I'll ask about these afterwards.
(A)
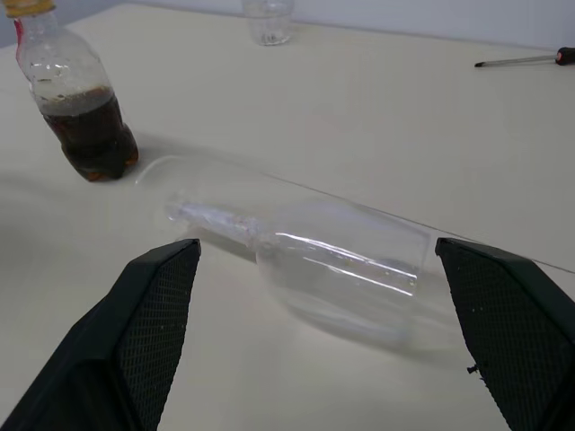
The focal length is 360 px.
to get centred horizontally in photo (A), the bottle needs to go right.
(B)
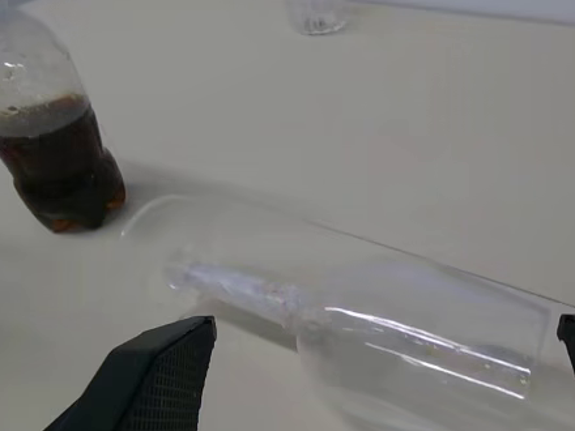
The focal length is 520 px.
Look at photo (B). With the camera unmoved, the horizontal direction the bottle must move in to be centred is right.
